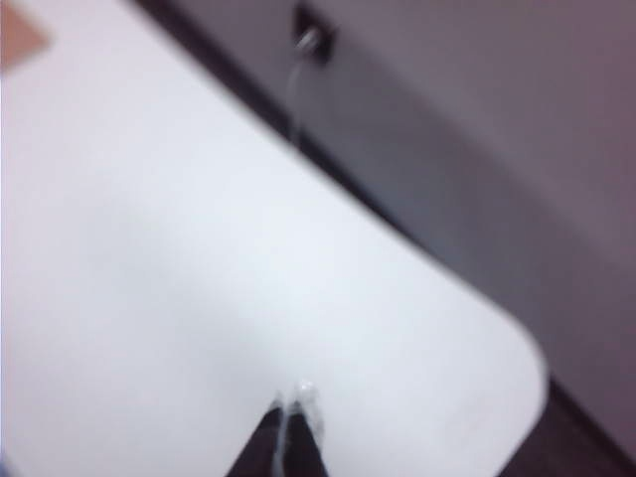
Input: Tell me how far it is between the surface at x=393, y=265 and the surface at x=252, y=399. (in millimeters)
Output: 139 millimeters.
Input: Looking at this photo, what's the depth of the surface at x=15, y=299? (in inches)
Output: 11.4 inches.
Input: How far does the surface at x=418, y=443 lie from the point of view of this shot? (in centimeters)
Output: 30.1 centimeters.
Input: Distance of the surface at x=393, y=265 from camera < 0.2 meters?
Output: No.
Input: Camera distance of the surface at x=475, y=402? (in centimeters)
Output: 31.7 centimeters.
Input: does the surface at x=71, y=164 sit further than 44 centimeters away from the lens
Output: No.
